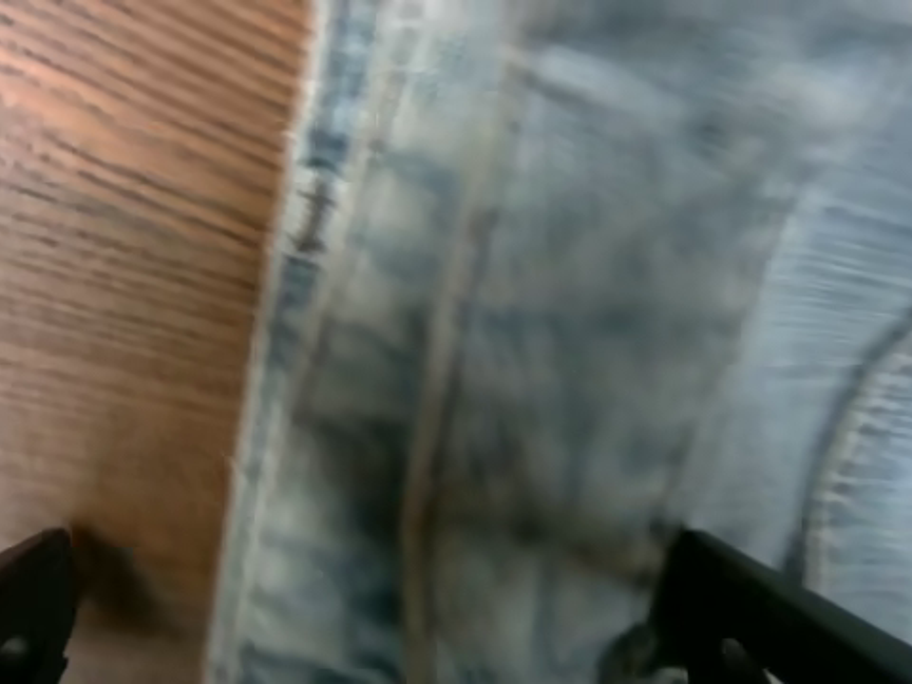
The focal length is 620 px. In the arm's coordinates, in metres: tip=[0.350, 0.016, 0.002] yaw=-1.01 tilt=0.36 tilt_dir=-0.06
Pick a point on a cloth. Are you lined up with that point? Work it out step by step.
Cloth: pixel (624, 322)
Where the gripper would land: (354, 520)
Error right in the picture ≈ 0.049 m
Error up in the picture ≈ 0.035 m
Picture right, in the arm's axes = (cos(yaw), sin(yaw)) = (cos(-1.01), sin(-1.01)) = (0.532, -0.847)
Picture up, in the arm's axes = (-sin(yaw), cos(yaw)) = (0.847, 0.532)
Move = error right × picture right + error up × picture up = 0.049 × (0.532, -0.847) + 0.035 × (0.847, 0.532) = (0.056, -0.023) m
Goal = tip + move = (0.350, 0.016) + (0.056, -0.023) = (0.406, -0.007) m
Length of the move = √(0.056² + (-0.023)²) = 0.061 m
Lined up (within 0.02 m)? 0.061 ≥ 0.02, so no
